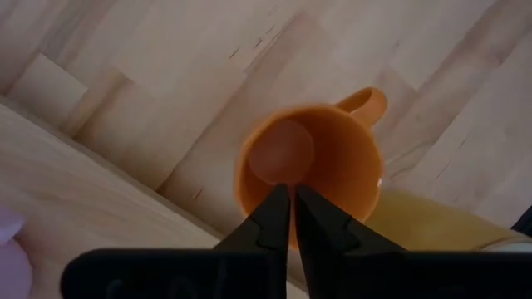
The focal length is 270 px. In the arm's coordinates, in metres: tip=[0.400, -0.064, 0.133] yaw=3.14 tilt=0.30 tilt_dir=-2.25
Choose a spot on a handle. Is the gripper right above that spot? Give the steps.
Handle: at (363, 102)
Where the gripper would land: (252, 156)
Offset right in the picture ≈ 0.066 m
Offset up in the picture ≈ 0.043 m
Picture right, in the arm's axes = (cos(yaw), sin(yaw)) = (cos(3.14), sin(3.14)) = (-1.000, 0.002)
Picture up, in the arm's axes = (-sin(yaw), cos(yaw)) = (-0.002, -1.000)
Move = offset right × picture right + offset up × picture up = 0.066 × (-1.000, 0.002) + 0.043 × (-0.002, -1.000) = (-0.066, -0.043) m
New position = tip + move = (0.400, -0.064) + (-0.066, -0.043) = (0.334, -0.107) m
Length of the move = √((-0.066)² + (-0.043)²) = 0.079 m
Lined up (within 0.02 m)? 0.079 ≥ 0.02, so no
